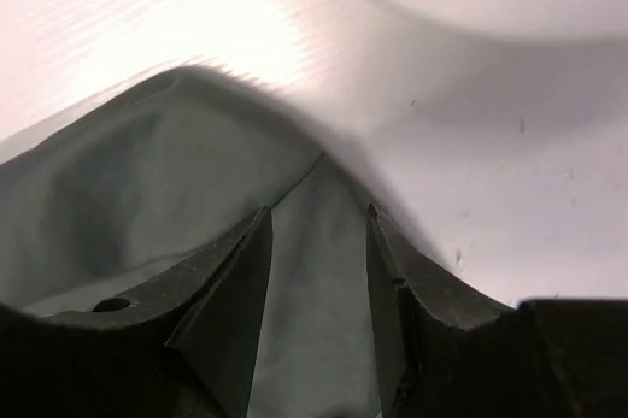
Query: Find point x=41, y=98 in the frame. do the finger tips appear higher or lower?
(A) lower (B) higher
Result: (A)
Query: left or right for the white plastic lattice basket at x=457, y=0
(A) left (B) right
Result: (B)
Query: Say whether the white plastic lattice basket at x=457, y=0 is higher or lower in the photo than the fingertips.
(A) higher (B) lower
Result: (A)
